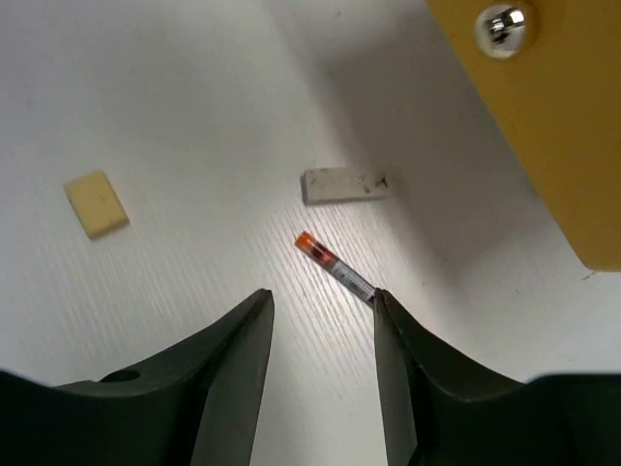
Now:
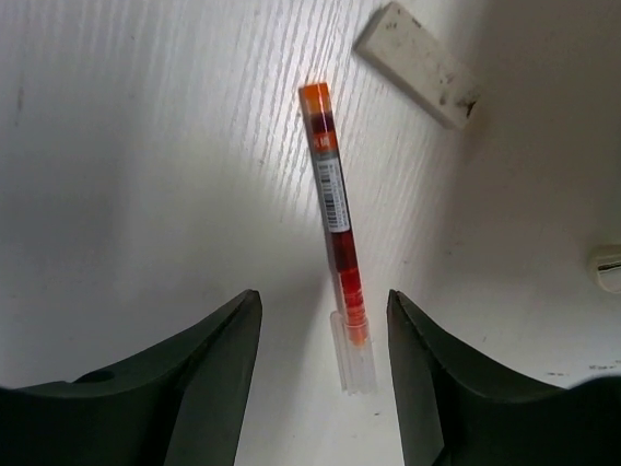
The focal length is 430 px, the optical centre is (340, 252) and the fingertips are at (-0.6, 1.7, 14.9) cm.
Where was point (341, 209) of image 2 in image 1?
[362, 284]
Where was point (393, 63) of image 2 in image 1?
[328, 196]
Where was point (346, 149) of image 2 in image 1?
[340, 252]
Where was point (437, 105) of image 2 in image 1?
[366, 194]
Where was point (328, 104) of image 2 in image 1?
[313, 239]
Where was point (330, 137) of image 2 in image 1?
[327, 253]
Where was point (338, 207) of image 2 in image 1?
[359, 284]
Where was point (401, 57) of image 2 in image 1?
[330, 189]
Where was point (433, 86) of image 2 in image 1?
[357, 188]
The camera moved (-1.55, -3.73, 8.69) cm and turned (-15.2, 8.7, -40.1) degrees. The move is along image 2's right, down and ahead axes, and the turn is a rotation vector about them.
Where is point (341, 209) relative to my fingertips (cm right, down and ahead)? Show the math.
Match in image 1: (362, 284)
Lens distortion: small
With the camera's turn undone = (362, 284) rotated by (15.2, -8.7, 40.1) degrees = (314, 162)
Parallax in y = 162 - 209 = -47 px
Pixels from centre = 162 - 252 = -90 px
Depth = (focal length * move down - pixels from centre * move ahead) / parallax = (430 * (-3.73) - (-90) * 8.69) / (-47) = (-1603.9 - (-782.1)) / (-47) = -821.8 / (-47) = 17.5 cm
Right of the camera = (x - centre x) * depth / focal length = (341 - 340) * 17.5 / 430 = 0.0 cm
Down from the camera = (y - centre y) * depth / focal length = (209 - 252) * 17.5 / 430 = -1.8 cm
Offset = (right, down, depth) - fingertips = (0.0, -1.8, 17.5) - (-0.6, 1.7, 14.9) = (0.6, -3.5, 2.6) cm
Between the fingers? no
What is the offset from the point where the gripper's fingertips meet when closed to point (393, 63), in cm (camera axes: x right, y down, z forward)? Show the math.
Match in image 1: (328, 196)
Lens distortion: small
With the camera's turn undone = (328, 196) rotated by (15.2, -8.7, 40.1) degrees = (347, 64)
Parallax in x = 347 - 393 = -46 px
Pixels from centre = 347 - 340 = 7 px
Depth = (focal length * move right - pixels from centre * move ahead) / parallax = (430 * (-1.55) - 7 * 8.69) / (-46) = (-666.5 - 60.83) / (-46) = -727.33 / (-46) = 15.8 cm
Right of the camera = (x - centre x) * depth / focal length = (393 - 340) * 15.8 / 430 = 1.9 cm
Down from the camera = (y - centre y) * depth / focal length = (63 - 252) * 15.8 / 430 = -6.9 cm
Offset = (right, down, depth) - fingertips = (1.9, -6.9, 15.8) - (-0.6, 1.7, 14.9) = (2.5, -8.6, 0.9) cm
Between the fingers? no
